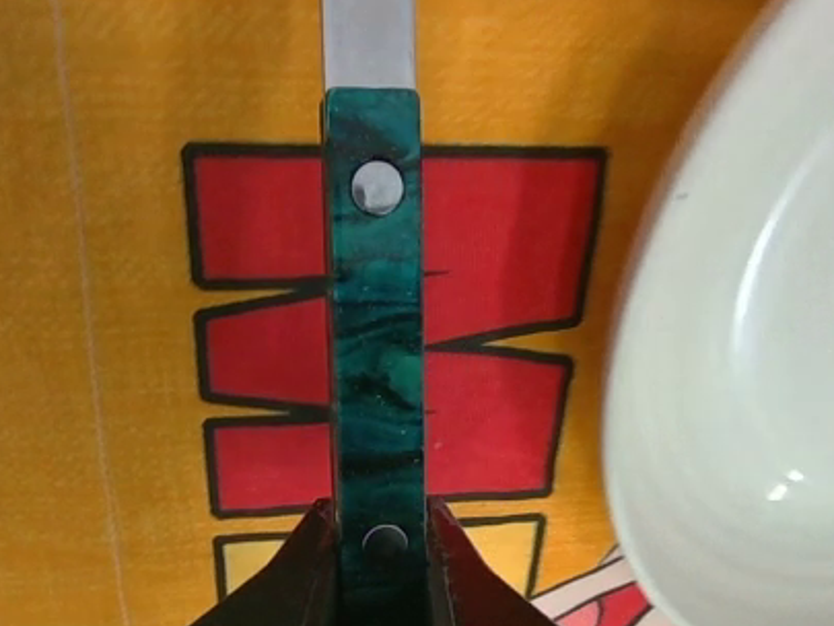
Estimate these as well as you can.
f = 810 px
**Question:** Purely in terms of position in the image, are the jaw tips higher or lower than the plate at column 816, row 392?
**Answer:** Lower.

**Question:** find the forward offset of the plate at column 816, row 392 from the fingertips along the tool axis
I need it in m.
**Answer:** 0.039 metres.

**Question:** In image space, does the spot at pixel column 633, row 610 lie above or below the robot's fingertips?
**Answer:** Below.

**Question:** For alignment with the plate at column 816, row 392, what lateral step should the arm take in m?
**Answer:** Right by 0.096 metres.

